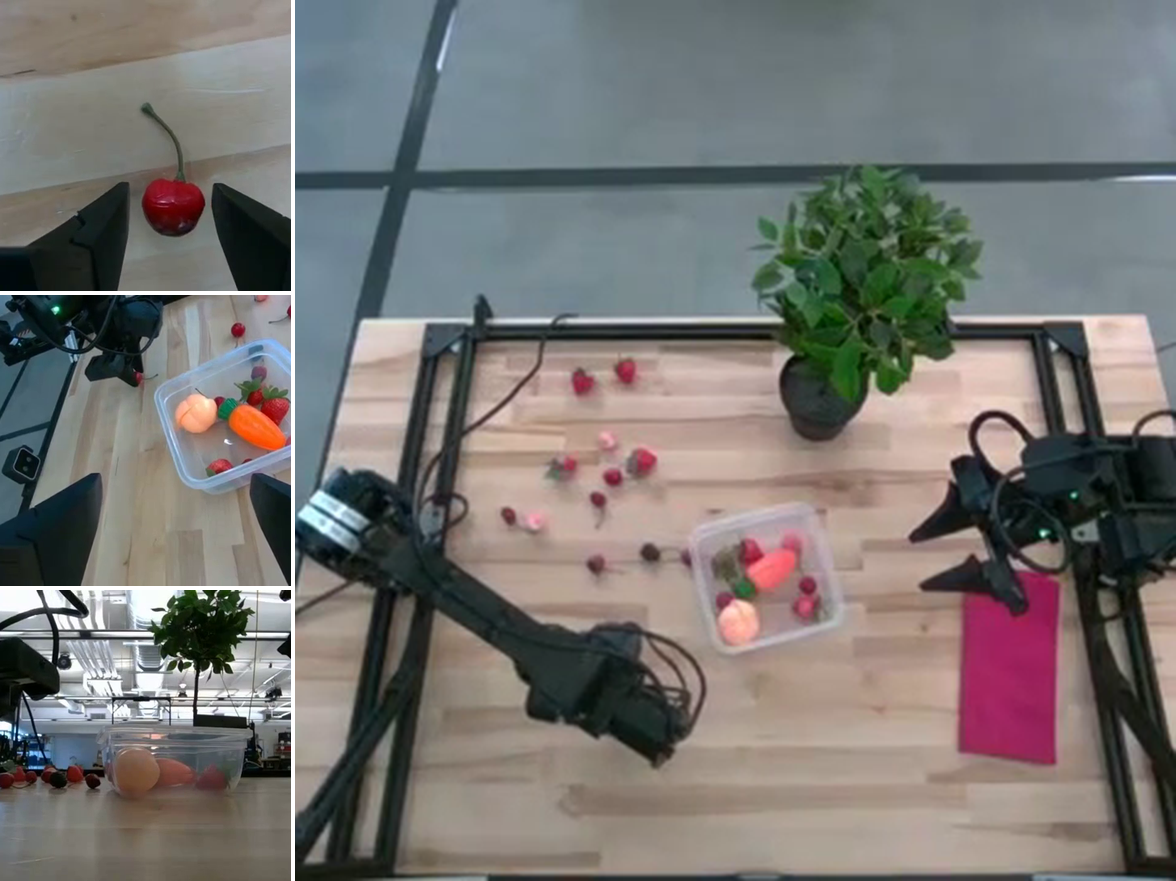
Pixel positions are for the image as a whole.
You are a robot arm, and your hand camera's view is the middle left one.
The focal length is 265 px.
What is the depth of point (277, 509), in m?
0.088
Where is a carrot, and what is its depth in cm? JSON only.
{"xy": [255, 427], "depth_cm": 29.9}
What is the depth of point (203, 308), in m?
0.563
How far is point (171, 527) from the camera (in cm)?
30.8
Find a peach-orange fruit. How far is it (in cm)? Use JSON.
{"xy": [196, 414], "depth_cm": 33.6}
